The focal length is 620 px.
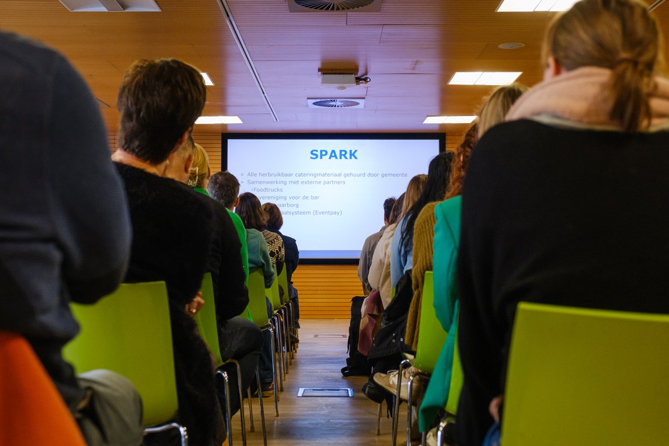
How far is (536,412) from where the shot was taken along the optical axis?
1.03 metres

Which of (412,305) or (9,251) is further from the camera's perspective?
(412,305)

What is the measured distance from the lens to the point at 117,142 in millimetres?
1746

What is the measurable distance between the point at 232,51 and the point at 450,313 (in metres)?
4.43

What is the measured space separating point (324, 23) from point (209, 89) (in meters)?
2.54

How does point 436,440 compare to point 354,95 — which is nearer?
point 436,440

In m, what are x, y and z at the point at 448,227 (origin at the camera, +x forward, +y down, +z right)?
(1.66, 0.01, 0.31)

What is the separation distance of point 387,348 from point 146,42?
3.66 m

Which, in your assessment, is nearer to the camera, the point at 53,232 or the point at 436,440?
the point at 53,232

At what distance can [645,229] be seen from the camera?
41.0 inches

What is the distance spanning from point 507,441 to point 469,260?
1.08 ft

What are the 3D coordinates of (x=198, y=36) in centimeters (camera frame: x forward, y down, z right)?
(513, -155, -113)

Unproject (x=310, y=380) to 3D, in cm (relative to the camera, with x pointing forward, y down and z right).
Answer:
(522, 133, -20)

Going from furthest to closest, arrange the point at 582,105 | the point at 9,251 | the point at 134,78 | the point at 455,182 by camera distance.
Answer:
the point at 455,182
the point at 134,78
the point at 582,105
the point at 9,251

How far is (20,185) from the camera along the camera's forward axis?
0.75 m

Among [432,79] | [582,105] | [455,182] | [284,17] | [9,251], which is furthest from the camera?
[432,79]

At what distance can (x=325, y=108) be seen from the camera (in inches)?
315

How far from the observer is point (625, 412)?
998 millimetres

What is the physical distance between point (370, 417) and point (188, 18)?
3226 mm

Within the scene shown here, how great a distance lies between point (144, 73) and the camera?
172 centimetres

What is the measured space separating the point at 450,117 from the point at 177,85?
7414mm

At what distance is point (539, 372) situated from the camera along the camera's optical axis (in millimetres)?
1018

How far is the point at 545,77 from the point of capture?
1.24 metres
